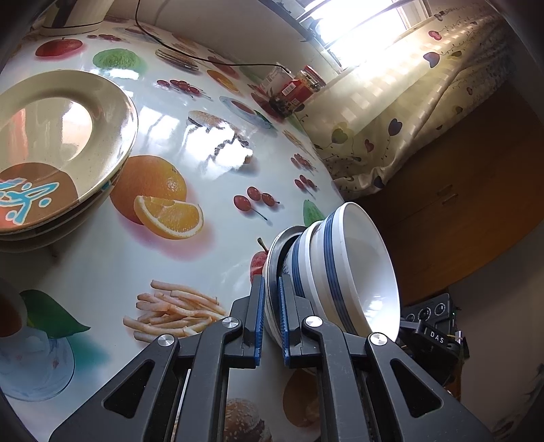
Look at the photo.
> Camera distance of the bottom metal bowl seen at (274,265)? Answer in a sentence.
In this image, the depth of the bottom metal bowl seen at (274,265) is roughly 5.1 inches.
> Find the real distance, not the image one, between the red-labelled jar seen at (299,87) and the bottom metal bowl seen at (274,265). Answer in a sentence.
The distance separating the red-labelled jar seen at (299,87) and the bottom metal bowl seen at (274,265) is roughly 16.6 inches.
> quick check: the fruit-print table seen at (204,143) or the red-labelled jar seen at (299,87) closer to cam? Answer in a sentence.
When the fruit-print table seen at (204,143) and the red-labelled jar seen at (299,87) are compared by distance to the camera, the closer is the fruit-print table.
